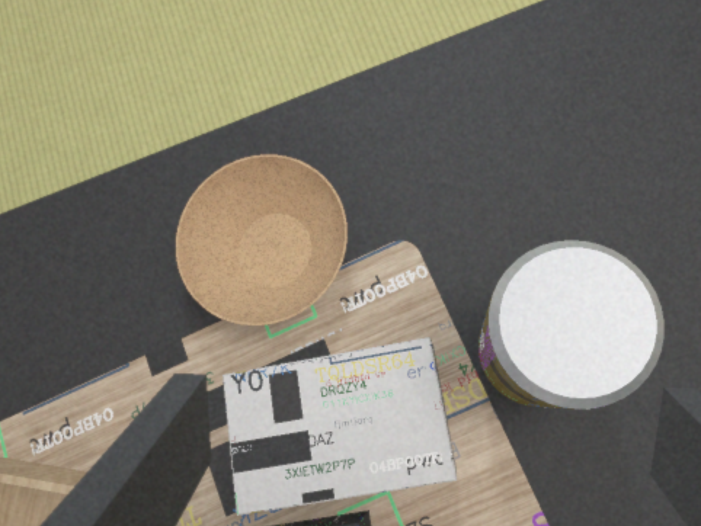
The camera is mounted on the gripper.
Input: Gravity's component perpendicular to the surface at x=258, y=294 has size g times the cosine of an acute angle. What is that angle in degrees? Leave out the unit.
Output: 41
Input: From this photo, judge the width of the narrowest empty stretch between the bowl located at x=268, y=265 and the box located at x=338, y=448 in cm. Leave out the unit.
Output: 2.5
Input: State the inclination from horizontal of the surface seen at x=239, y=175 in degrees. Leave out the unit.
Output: 53
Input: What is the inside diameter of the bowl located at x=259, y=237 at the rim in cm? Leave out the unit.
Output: 10.2
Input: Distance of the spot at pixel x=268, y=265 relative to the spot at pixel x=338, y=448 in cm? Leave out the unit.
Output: 13.0
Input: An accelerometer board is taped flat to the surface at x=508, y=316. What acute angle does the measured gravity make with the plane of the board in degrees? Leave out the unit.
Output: 90
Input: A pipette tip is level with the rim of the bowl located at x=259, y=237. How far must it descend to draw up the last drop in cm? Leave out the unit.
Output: 2.9
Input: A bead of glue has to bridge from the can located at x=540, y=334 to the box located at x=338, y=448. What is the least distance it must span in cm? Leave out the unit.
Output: 2.5
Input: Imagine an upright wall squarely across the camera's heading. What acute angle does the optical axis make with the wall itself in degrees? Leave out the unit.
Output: 17
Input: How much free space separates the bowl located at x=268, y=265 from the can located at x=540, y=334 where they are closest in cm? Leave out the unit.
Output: 8.6
